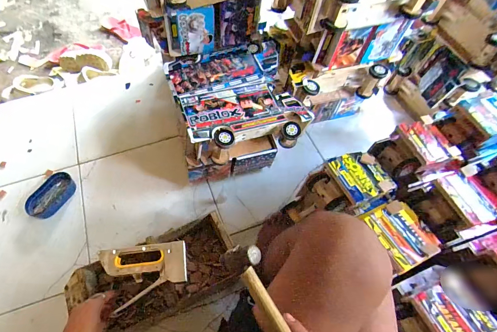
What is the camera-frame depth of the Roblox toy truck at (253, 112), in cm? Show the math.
Opposite edges: (184, 121), (313, 113)
Actual size across the line of sight ≈ 33.9 cm
Apparent size = √((313 − 184)² + (121 − 113)²) = 129 px
Focal length ≈ 280 px
Distance from the camera = focal length × actual size ÷ apparent size = 280 × 33.9 ÷ 129 = 73.6 cm
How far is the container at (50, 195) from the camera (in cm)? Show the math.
Opposite edges: (29, 216), (71, 176)
Actual size across the line of sight ≈ 18.2 cm
Apparent size = √((71 − 29)² + (216 − 176)²) = 58 px
Distance from the camera = focal length × actual size ÷ apparent size = 280 × 18.2 ÷ 58 = 87.9 cm
